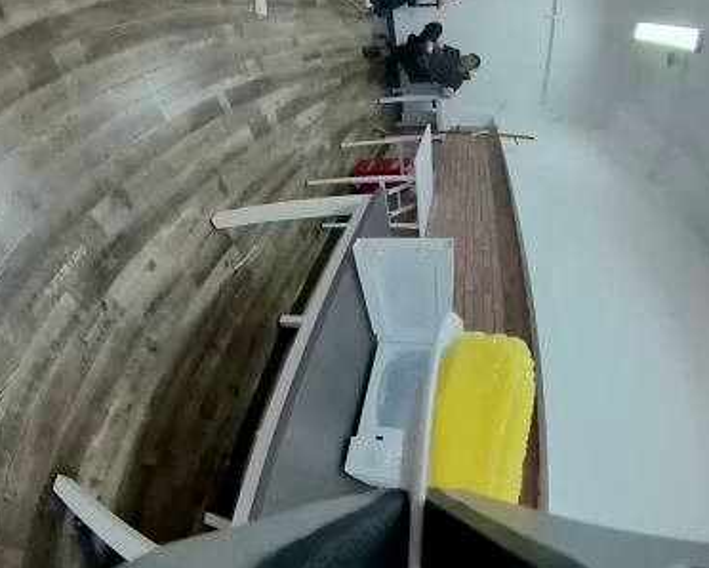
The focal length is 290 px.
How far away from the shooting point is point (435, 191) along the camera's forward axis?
2.546m

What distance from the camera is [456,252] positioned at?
1.882m

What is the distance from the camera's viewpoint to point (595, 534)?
0.038 meters

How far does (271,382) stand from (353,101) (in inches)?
98.19

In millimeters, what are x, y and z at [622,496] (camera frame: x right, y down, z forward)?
(942, 719, 552)

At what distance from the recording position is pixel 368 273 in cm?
75.9

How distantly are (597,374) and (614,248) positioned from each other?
1044mm

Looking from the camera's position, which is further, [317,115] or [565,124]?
[565,124]

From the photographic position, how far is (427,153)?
1977 millimetres

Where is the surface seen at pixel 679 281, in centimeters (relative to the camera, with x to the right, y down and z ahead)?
(199.0, -16.2, 113.7)

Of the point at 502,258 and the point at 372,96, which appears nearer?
the point at 502,258

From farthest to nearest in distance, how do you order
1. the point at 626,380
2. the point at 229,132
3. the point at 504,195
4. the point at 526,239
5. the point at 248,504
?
the point at 504,195
the point at 526,239
the point at 229,132
the point at 626,380
the point at 248,504

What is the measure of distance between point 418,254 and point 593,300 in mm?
1221

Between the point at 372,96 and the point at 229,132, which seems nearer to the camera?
the point at 229,132

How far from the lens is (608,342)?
3.320ft

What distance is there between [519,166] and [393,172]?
1.195 m

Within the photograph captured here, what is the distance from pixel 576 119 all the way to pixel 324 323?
4.580 metres

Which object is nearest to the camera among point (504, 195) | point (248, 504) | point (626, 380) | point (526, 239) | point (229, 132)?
point (248, 504)

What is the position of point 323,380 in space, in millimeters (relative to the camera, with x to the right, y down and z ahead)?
(-72, 202, 594)

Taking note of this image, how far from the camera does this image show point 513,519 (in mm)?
55

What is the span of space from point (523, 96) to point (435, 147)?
1516 millimetres

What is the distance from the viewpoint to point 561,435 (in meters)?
0.798

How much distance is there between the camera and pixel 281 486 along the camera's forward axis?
0.420 meters
